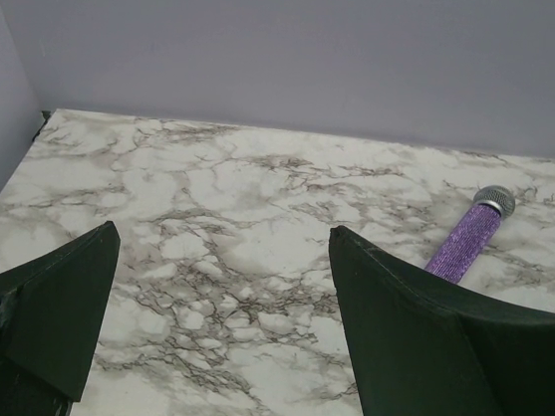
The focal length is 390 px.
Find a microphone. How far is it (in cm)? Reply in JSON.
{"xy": [493, 201], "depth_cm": 52.1}
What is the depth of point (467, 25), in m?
0.52
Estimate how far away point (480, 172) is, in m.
0.62
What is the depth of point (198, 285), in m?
0.46
